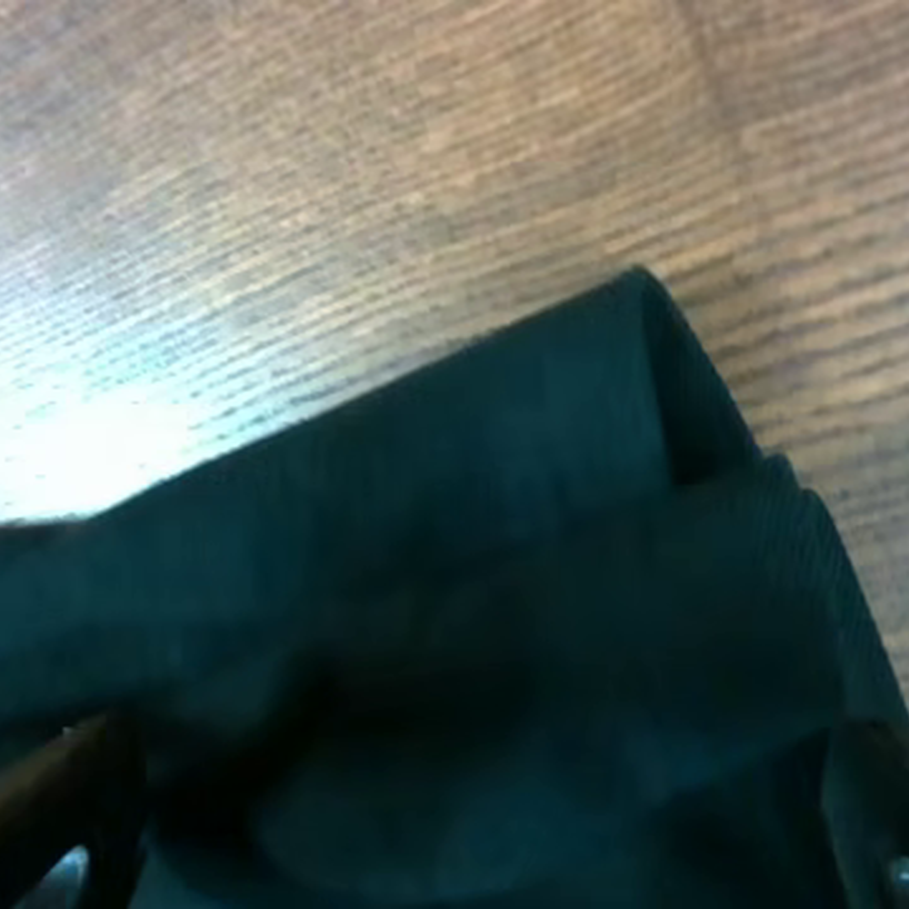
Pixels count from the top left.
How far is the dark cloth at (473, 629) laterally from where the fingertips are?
0.4 cm left.
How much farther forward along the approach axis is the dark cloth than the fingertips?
Estimated 2.5 cm.
